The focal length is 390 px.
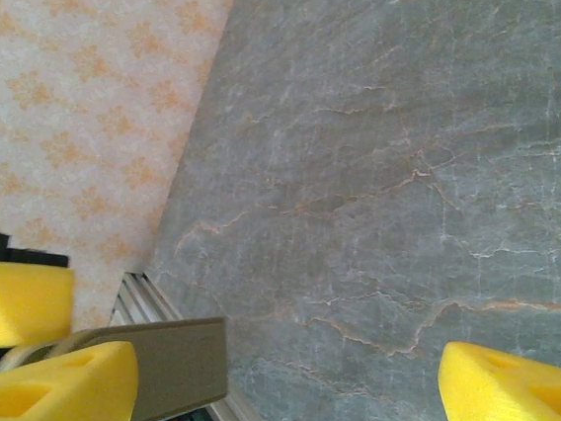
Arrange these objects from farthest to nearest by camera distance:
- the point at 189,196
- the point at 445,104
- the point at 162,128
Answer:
the point at 162,128 → the point at 189,196 → the point at 445,104

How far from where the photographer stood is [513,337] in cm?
20.4

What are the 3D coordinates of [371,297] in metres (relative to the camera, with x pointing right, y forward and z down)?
(0.067, 0.281, 0.064)

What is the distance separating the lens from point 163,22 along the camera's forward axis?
0.646 metres

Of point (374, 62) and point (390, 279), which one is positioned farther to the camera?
point (374, 62)

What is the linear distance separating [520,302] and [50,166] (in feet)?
2.106

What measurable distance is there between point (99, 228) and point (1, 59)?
282mm

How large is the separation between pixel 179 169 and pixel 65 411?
583mm

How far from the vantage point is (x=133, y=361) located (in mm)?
92

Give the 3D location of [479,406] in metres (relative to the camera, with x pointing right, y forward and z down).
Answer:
(0.039, 0.074, 0.039)

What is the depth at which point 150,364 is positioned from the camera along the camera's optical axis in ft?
0.354

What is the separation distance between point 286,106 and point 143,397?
0.366 metres

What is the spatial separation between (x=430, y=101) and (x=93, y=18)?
21.42 inches

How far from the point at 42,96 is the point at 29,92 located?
0.057 ft

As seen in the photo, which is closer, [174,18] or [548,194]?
[548,194]

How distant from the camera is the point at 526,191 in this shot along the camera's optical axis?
0.216 metres

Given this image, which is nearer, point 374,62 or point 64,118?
point 374,62

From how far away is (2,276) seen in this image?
11.4 centimetres

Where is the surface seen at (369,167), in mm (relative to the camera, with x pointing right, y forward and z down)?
(73, 312, -35)

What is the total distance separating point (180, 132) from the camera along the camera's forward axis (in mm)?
704

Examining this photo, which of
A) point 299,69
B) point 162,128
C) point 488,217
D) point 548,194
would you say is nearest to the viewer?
point 548,194

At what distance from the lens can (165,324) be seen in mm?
114

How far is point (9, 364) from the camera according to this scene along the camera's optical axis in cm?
10.0
